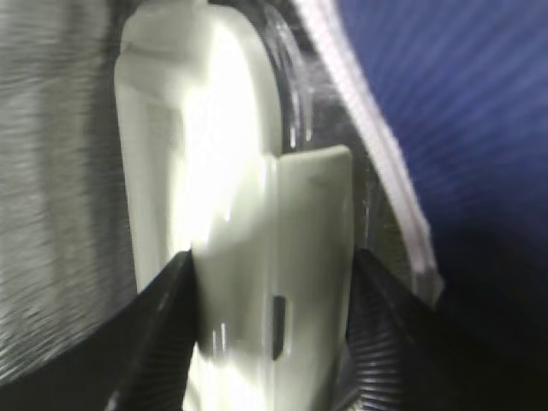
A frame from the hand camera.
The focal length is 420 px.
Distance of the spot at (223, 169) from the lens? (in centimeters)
9.8cm
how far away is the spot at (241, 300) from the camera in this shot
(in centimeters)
10.0cm
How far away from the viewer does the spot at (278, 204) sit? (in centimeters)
9.0cm
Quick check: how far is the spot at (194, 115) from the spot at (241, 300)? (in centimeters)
4.6cm
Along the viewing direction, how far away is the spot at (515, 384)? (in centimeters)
6.1cm
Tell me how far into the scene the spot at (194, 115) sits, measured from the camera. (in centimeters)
10.3cm
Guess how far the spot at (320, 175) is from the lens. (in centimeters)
9.1cm
